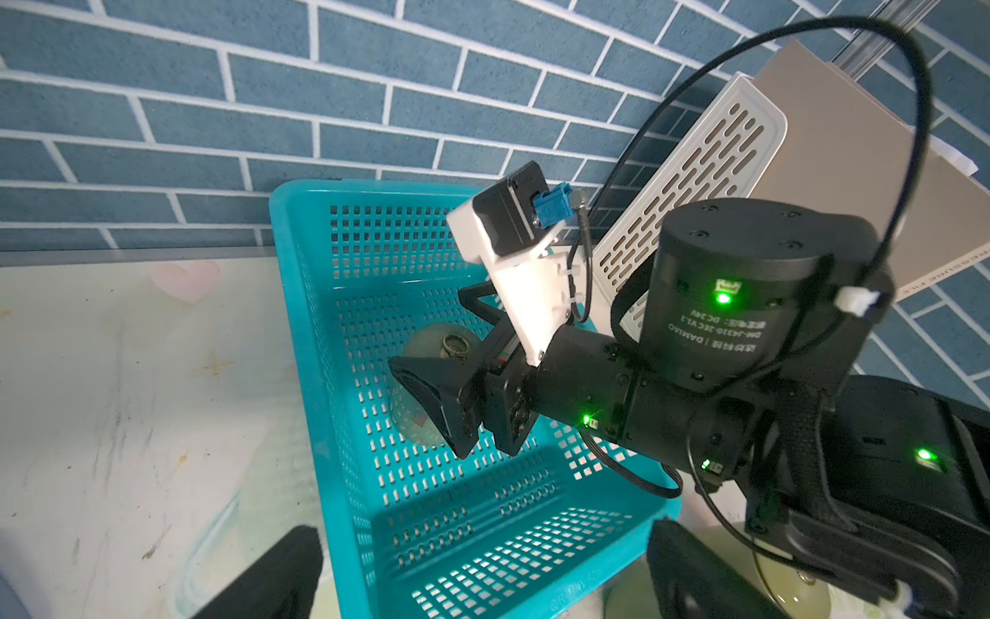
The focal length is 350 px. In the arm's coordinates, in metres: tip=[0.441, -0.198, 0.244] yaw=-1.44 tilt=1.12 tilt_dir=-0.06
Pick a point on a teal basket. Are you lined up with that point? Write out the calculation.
Teal basket: at (493, 534)
Going straight down, the gripper lands at: (378, 570)
Offset right in the picture ~ 0.097 m
Offset up in the picture ~ 0.027 m
Picture right, in the arm's axes = (cos(yaw), sin(yaw)) = (cos(-1.44), sin(-1.44)) = (0.130, -0.991)
Picture up, in the arm's axes = (-sin(yaw), cos(yaw)) = (0.991, 0.130)
Move = offset right * picture right + offset up * picture up = 0.097 * (0.130, -0.991) + 0.027 * (0.991, 0.130) = (0.039, -0.093) m
Goal = tip + move = (0.441, -0.198) + (0.039, -0.093) = (0.480, -0.291) m
Distance to move = sqrt(0.039**2 + (-0.093)**2) = 0.101 m
Lined up (within 0.02 m)? 0.101 >= 0.02, so no
